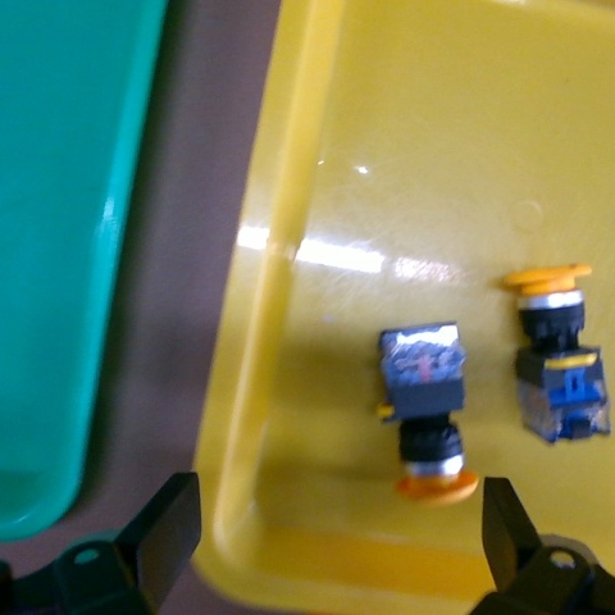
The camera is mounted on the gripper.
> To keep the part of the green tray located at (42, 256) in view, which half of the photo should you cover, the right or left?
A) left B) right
B)
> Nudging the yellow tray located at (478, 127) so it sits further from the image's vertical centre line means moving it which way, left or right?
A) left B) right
B)
